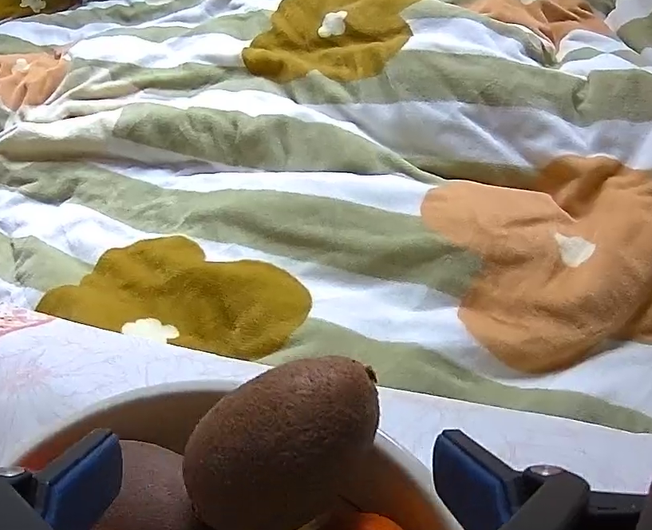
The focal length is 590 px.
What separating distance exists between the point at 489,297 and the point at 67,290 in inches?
16.23

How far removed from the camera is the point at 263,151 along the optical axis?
666mm

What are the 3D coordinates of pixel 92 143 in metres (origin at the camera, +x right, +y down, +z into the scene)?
(-0.304, -0.164, 0.733)

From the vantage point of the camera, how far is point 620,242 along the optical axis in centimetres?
48.0

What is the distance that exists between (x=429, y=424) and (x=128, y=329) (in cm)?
37.0

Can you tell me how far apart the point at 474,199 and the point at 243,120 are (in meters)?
0.30

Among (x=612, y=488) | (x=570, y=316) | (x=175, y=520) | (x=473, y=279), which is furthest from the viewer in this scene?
(x=473, y=279)

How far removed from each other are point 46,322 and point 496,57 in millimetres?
545

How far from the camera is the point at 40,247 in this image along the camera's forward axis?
63.1cm

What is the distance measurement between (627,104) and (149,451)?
600mm

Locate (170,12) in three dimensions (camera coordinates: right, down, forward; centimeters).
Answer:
(-27.7, -46.9, 100.2)

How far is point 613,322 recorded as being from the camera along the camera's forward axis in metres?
0.45

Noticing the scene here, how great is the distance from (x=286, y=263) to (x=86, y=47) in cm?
64.2

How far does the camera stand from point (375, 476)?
0.572 feet

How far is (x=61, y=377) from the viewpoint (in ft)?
0.88

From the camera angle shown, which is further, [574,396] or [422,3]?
[422,3]

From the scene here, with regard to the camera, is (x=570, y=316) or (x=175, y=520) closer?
(x=175, y=520)

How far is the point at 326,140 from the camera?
65.2cm

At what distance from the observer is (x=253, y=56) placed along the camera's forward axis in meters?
0.80

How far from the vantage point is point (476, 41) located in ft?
2.17

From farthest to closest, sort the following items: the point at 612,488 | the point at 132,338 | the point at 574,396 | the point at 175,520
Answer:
1. the point at 574,396
2. the point at 132,338
3. the point at 612,488
4. the point at 175,520

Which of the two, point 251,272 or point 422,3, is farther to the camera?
point 422,3

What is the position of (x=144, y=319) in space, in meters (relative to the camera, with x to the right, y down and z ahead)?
(-0.170, 0.050, 0.539)
